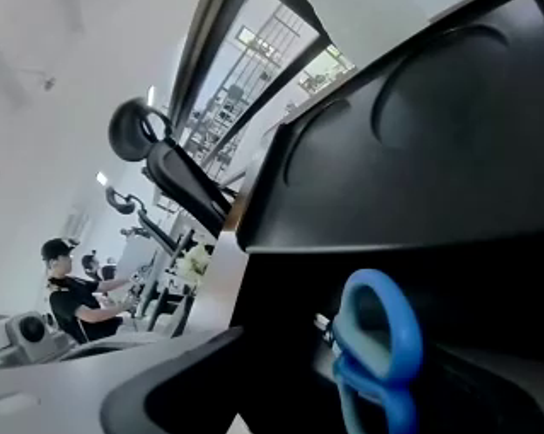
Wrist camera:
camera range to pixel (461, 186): 8.2 cm
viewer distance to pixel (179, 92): 76.1 cm
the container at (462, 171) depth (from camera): 8.3 cm
